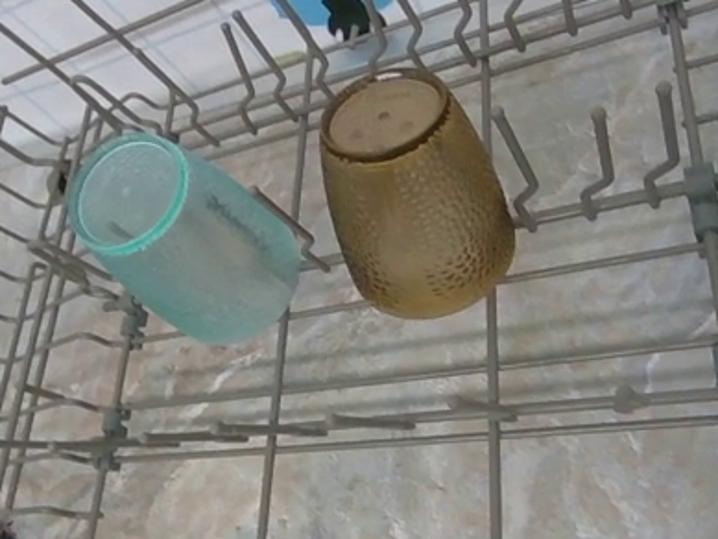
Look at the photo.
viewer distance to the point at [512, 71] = 41.0 centimetres
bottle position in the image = not found
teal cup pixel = [183, 239]
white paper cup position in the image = not in this picture
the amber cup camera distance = 25.7 centimetres
